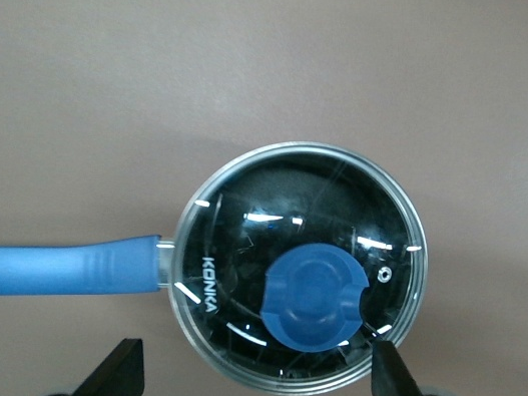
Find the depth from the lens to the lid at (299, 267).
0.216 m
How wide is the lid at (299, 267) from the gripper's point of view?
0.174 m
